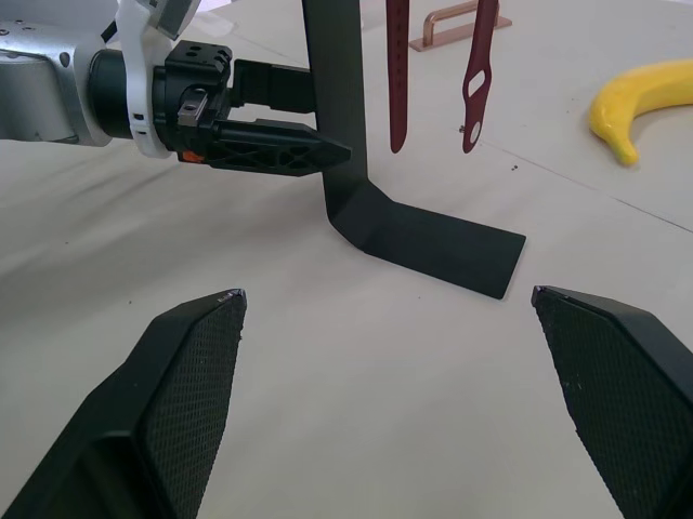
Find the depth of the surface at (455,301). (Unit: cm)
24.9
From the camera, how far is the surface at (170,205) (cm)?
33.1
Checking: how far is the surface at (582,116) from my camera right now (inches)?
14.5
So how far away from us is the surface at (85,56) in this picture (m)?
0.217
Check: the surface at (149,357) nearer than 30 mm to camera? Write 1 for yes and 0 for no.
0
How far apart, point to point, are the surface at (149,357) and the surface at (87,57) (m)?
0.221
